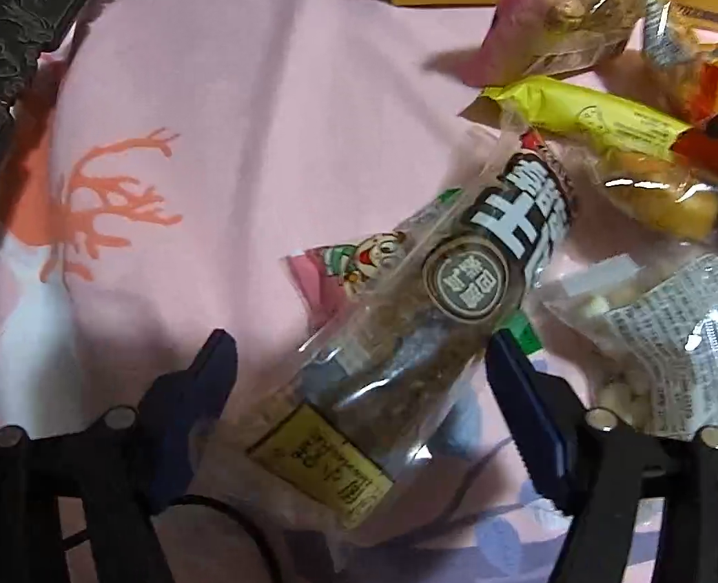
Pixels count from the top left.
In camera coordinates, point column 656, row 296 has a depth of 11.8 centimeters.
Point column 71, row 32 sits 21.5 centimeters from the camera.
Point column 172, row 78 and point column 530, row 170 differ in depth, and the closer of them is point column 530, row 170.
The range from the camera to point column 366, row 305 is 11.0 centimeters.
